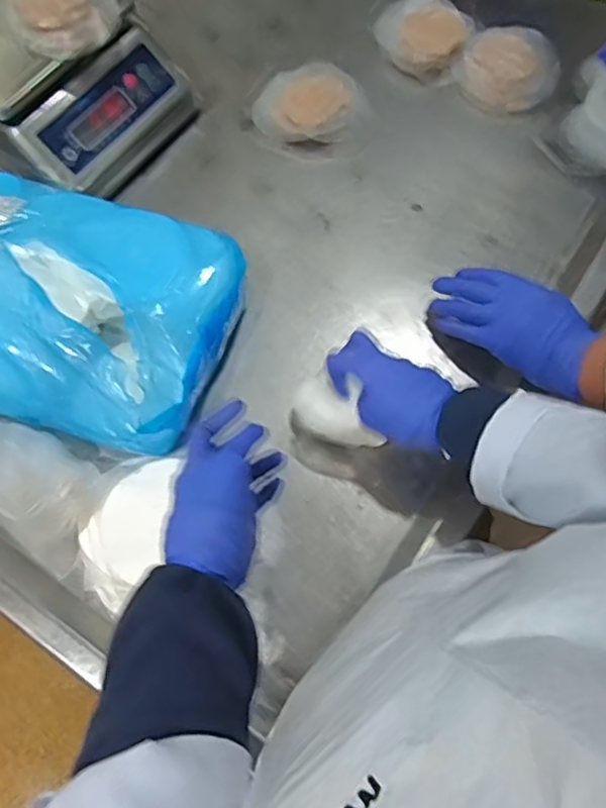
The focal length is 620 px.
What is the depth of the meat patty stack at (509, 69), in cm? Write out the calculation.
Endpoints: (460, 69), (560, 69)
True size ≈ 13.2 cm
Apparent size = 560 − 460 = 100 px
Depth = focal length × true size / apparent size = 620 × 13.2 / 100 = 81.8 cm
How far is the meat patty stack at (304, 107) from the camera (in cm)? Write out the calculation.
Endpoints: (252, 105), (356, 104)
True size ≈ 13.4 cm
Apparent size = √((356 − 252)² + (105 − 104)²) = 104 px
Depth = focal length × true size / apparent size = 620 × 13.4 / 104 = 79.9 cm
